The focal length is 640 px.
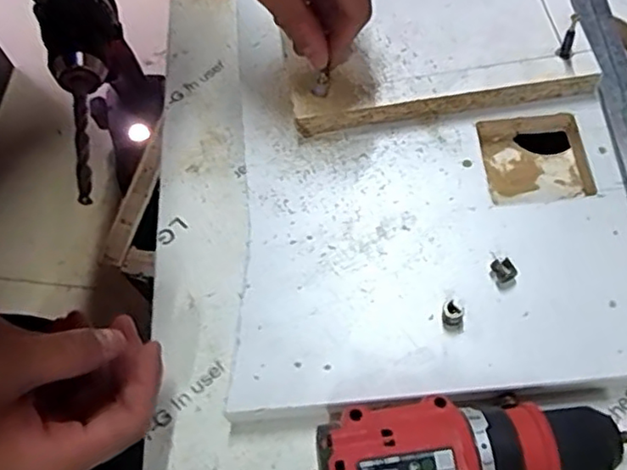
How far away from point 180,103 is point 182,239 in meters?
0.11

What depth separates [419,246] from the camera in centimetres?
37.8

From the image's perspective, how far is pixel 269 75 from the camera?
17.82 inches

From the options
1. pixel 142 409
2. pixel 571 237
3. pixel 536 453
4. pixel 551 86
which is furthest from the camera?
pixel 551 86

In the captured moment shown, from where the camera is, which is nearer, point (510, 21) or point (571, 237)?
point (571, 237)

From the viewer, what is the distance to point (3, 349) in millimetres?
303

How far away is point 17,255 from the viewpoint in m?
0.67

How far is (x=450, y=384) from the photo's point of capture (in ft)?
1.10

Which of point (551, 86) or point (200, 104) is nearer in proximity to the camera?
point (551, 86)

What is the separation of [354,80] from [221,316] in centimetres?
17.4

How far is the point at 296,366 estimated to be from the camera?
351mm

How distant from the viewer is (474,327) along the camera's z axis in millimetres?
349

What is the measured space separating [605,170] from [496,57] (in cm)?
10.4

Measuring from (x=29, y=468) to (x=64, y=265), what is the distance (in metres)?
0.41

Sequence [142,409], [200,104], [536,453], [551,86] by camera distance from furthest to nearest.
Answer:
[200,104] → [551,86] → [142,409] → [536,453]

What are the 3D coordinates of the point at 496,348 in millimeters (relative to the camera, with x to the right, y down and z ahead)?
(101, 62, 342)

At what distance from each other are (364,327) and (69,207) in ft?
1.49

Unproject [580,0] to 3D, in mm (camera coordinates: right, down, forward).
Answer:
(194, -170, 448)

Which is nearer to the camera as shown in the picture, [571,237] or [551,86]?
[571,237]

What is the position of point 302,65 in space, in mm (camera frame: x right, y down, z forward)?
(-7, -112, 425)

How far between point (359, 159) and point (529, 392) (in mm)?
178

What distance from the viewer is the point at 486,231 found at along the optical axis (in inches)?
14.83

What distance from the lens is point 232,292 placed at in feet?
1.31
